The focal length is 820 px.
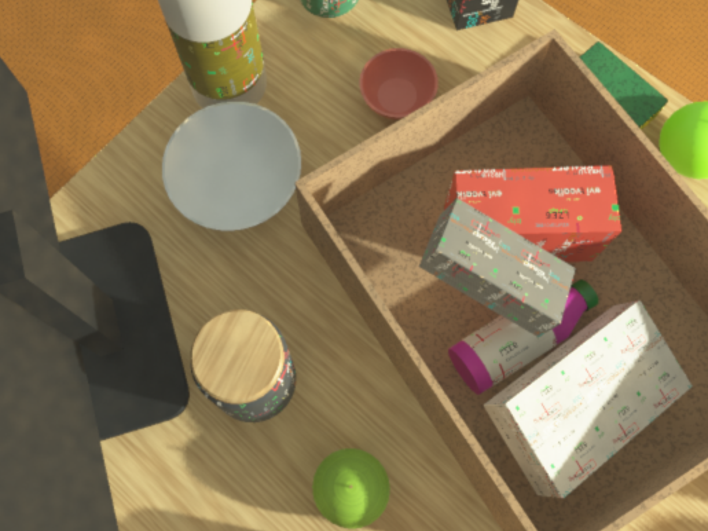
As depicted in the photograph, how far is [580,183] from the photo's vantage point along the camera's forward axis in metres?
0.790

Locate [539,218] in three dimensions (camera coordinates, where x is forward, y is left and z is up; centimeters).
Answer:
(77.9, -17.3, 4.5)

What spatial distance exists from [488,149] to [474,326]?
0.654 ft

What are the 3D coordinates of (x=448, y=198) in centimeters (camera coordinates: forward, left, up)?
(84.4, -9.7, 6.8)

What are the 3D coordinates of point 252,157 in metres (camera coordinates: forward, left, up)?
(0.900, 0.113, 0.120)

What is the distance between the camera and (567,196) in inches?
30.94

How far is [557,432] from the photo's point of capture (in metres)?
0.732

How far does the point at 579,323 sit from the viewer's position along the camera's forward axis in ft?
2.787

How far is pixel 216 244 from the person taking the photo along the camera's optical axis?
34.45 inches

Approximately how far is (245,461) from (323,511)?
104 mm

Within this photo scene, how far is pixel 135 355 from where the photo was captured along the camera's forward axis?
0.829 metres

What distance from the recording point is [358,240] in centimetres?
87.4

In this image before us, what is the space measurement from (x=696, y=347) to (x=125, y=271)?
1.926 ft

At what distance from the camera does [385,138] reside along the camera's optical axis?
785 mm

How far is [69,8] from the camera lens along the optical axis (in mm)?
1889
